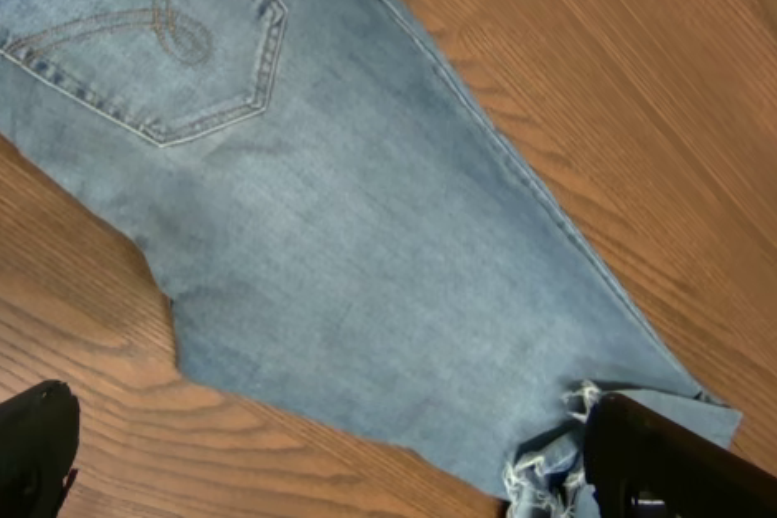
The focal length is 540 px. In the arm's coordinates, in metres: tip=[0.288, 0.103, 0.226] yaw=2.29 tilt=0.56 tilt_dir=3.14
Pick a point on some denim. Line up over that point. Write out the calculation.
Denim: pixel (199, 63)
Where the gripper would land: (181, 262)
Gap right in the picture ≈ 0.010 m
Gap up in the picture ≈ 0.115 m
Picture right, in the arm's axes = (cos(yaw), sin(yaw)) = (cos(2.29), sin(2.29)) = (-0.659, 0.752)
Picture up, in the arm's axes = (-sin(yaw), cos(yaw)) = (-0.752, -0.659)
Move = gap right · picture right + gap up · picture up = 0.010 · (-0.659, 0.752) + 0.115 · (-0.752, -0.659) = (-0.093, -0.068) m
Target = tip + move = (0.288, 0.103) + (-0.093, -0.068) = (0.195, 0.035) m
Length of the move = √((-0.093)² + (-0.068)²) = 0.115 m
Lined up already (within 0.02 m)? 0.115 ≥ 0.02, so no
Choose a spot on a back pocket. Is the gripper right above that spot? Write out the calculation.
Back pocket: pixel (129, 7)
Where the gripper would land: (181, 262)
Gap right in the picture ≈ -0.028 m
Gap up in the picture ≈ 0.143 m
Picture right, in the arm's axes = (cos(yaw), sin(yaw)) = (cos(2.29), sin(2.29)) = (-0.659, 0.752)
Picture up, in the arm's axes = (-sin(yaw), cos(yaw)) = (-0.752, -0.659)
Move = gap right · picture right + gap up · picture up = -0.028 · (-0.659, 0.752) + 0.143 · (-0.752, -0.659) = (-0.089, -0.115) m
Target = tip + move = (0.288, 0.103) + (-0.089, -0.115) = (0.199, -0.012) m
Length of the move = √((-0.089)² + (-0.115)²) = 0.145 m
Lined up (within 0.02 m)? 0.145 ≥ 0.02, so no
